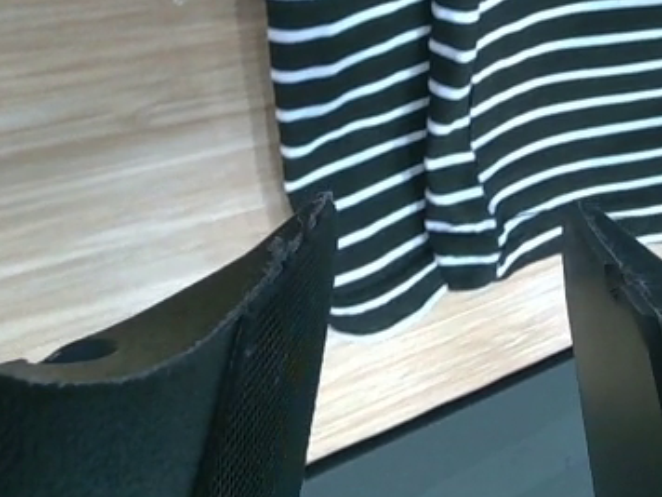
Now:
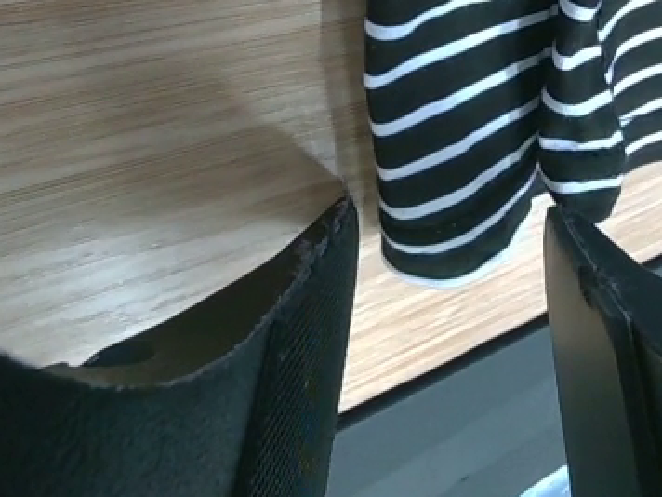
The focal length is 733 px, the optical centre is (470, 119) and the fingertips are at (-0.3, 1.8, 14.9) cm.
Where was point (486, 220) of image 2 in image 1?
[394, 288]
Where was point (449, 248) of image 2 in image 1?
[364, 310]
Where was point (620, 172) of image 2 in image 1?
[495, 249]
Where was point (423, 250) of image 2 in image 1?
[343, 314]
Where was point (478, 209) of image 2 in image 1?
[385, 280]
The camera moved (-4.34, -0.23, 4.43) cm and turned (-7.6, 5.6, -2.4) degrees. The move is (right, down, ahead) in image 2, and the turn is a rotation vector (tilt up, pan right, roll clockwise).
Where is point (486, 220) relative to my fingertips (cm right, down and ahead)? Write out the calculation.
Same point in image 1: (394, 288)
Lens distortion: small
Without the rotation = (394, 288) rotated by (7.6, -5.6, 2.4) degrees = (318, 185)
Parallax in x = 318 - 486 = -168 px
Pixels from centre = 318 - 470 = -152 px
Depth = (focal length * move right - pixels from centre * move ahead) / parallax = (733 * (-4.34) - (-152) * 4.43) / (-168) = (-3181.22 - (-673.36)) / (-168) = -2507.86 / (-168) = 14.9 cm
Right of the camera = (x - centre x) * depth / focal length = (486 - 470) * 14.9 / 733 = 0.3 cm
Down from the camera = (y - centre y) * depth / focal length = (220 - 119) * 14.9 / 733 = 2.1 cm
Offset = (right, down, depth) - fingertips = (0.3, 2.1, 14.9) - (-0.3, 1.8, 14.9) = (0.6, 0.3, 0.0) cm
Would the fingertips close on that exact spot? yes
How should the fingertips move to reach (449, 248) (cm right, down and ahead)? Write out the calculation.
Same point in image 1: (364, 310)
Lens distortion: small
Without the rotation = (364, 310) rotated by (7.6, -5.6, 2.4) degrees = (287, 206)
Parallax in x = 287 - 449 = -162 px
Pixels from centre = 287 - 470 = -183 px
Depth = (focal length * move right - pixels from centre * move ahead) / parallax = (733 * (-4.34) - (-183) * 4.43) / (-162) = (-3181.22 - (-810.69)) / (-162) = -2370.53 / (-162) = 14.6 cm
Right of the camera = (x - centre x) * depth / focal length = (449 - 470) * 14.6 / 733 = -0.4 cm
Down from the camera = (y - centre y) * depth / focal length = (248 - 119) * 14.6 / 733 = 2.6 cm
Offset = (right, down, depth) - fingertips = (-0.4, 2.6, 14.6) - (-0.3, 1.8, 14.9) = (-0.1, 0.8, -0.3) cm
Would the fingertips close on that exact spot? yes
